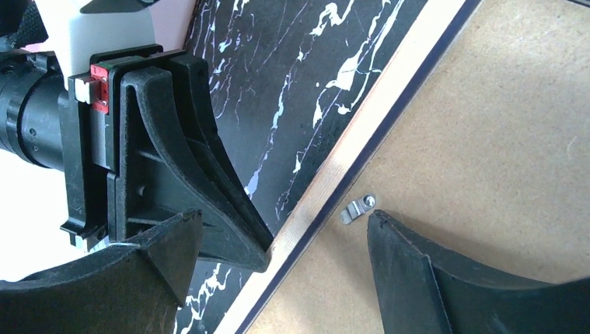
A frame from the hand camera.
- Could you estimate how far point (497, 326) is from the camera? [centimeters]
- Roughly 5.4 cm.
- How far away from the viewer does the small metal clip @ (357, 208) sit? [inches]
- Roughly 6.4 in.
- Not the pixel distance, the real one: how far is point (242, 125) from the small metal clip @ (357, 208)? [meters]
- Roughly 0.138 m.
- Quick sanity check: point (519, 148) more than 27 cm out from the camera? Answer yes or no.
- No.
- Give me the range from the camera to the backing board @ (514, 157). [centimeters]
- Roughly 11.5 cm.
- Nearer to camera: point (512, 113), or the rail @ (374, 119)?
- Point (512, 113).
